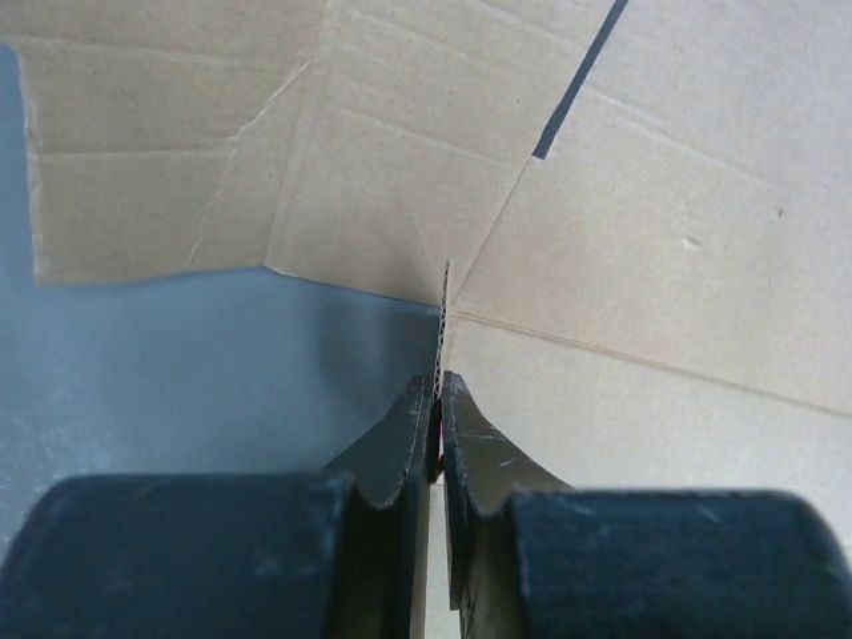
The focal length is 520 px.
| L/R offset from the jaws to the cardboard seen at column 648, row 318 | 8.7 centimeters right |
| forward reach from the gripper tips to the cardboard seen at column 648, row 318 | 5.6 centimeters |
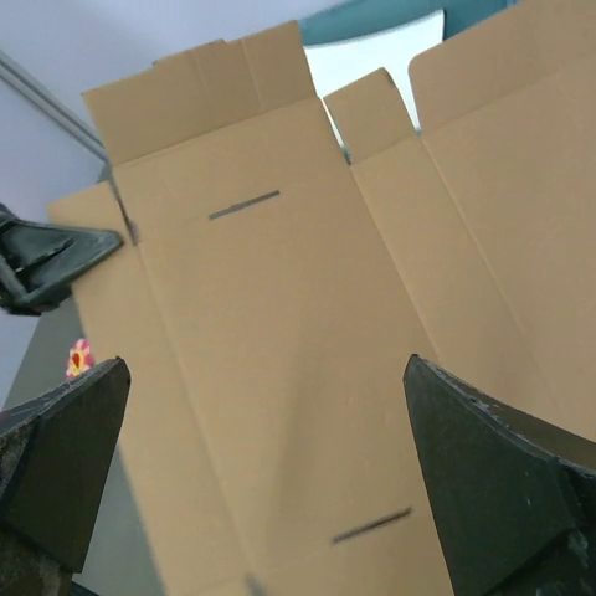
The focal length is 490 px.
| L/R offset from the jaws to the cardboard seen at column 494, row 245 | 16.2 centimeters right |
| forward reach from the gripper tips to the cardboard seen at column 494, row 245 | 17.8 centimeters |
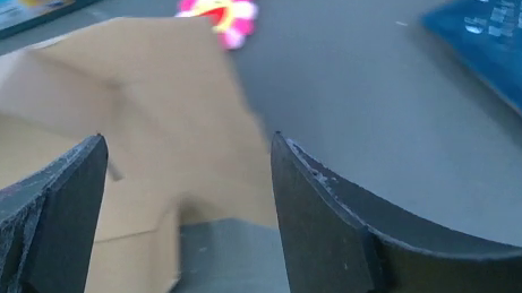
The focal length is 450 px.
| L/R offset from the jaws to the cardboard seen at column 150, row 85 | 2.4 centimeters left |
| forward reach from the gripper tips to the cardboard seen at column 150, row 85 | 8.2 centimeters |
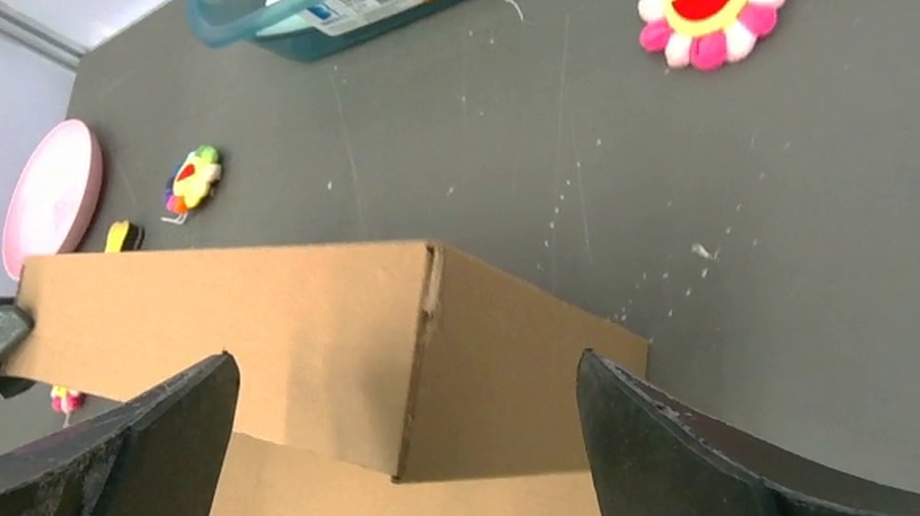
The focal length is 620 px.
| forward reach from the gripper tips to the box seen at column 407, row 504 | 4.9 centimeters |
